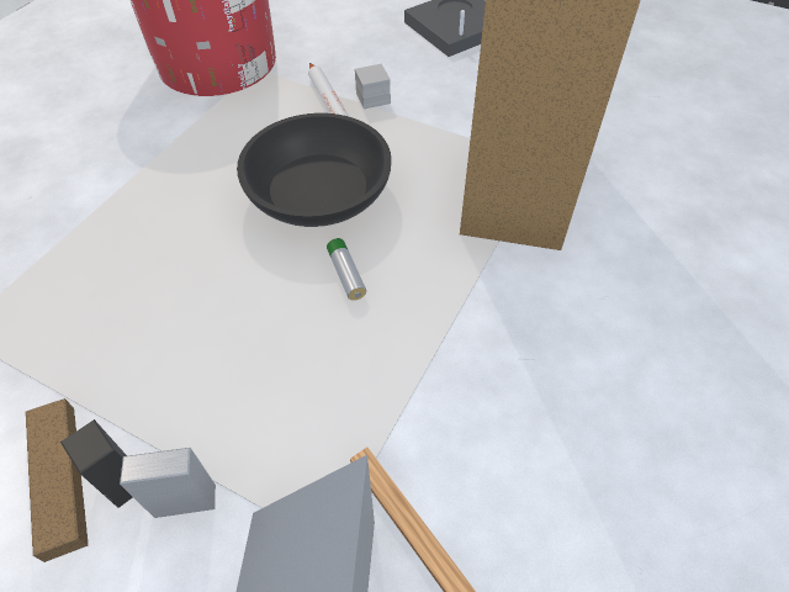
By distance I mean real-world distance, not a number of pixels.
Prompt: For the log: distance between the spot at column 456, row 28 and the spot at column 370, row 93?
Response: 14.1 cm.

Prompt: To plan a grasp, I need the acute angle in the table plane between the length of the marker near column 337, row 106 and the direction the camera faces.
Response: 22 deg.

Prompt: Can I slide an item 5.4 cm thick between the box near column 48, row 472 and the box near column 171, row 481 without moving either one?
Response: No.

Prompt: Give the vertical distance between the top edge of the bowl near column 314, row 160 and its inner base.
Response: 2.7 cm.

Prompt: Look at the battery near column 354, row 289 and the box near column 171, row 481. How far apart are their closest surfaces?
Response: 15.0 cm.

